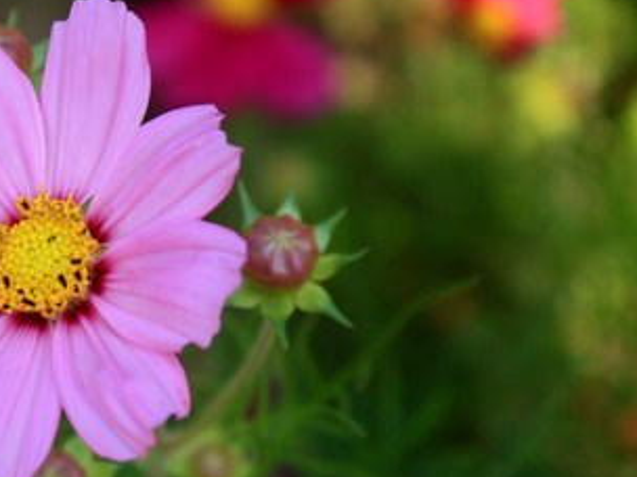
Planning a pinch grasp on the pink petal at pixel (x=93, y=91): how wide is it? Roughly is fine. 15 millimetres
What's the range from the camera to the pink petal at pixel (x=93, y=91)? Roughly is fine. 260 millimetres
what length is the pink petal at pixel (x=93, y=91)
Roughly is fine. 30 millimetres
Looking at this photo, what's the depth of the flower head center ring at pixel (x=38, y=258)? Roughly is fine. 270 millimetres
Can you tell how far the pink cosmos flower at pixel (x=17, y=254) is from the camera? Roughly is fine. 269 millimetres
